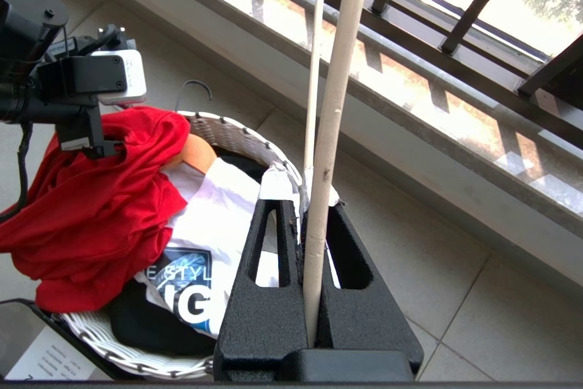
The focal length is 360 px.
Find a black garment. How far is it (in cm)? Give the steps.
Pixel: (149, 329)
Endpoints: (114, 298), (185, 355)
Apparent size = √((185 - 114)² + (355 - 298)²) = 91 px
True size ≈ 12.0 cm
Depth = focal length × true size / apparent size = 360 × 12.0 / 91 = 47.5 cm
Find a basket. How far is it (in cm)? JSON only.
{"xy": [222, 131], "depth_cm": 54.0}
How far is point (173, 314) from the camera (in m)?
0.456
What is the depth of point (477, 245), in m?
0.781
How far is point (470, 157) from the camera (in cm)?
56.9
